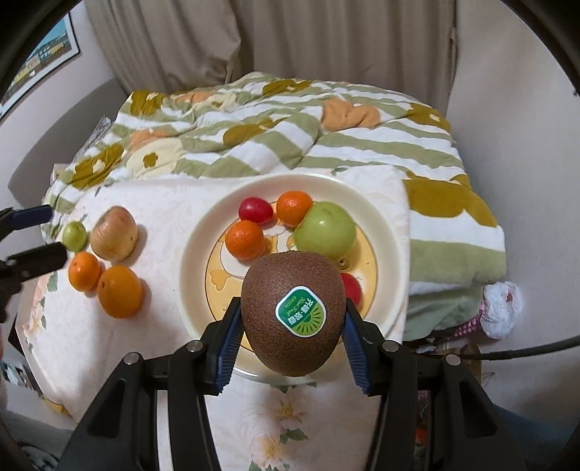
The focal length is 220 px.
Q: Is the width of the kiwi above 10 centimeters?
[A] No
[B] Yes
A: A
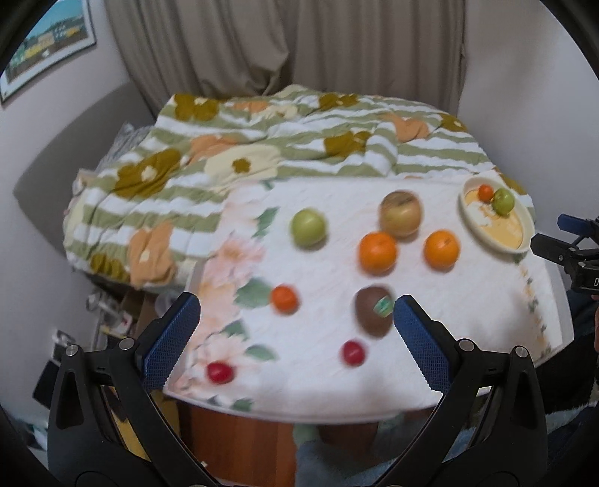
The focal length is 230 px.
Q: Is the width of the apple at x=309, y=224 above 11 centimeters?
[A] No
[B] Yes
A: A
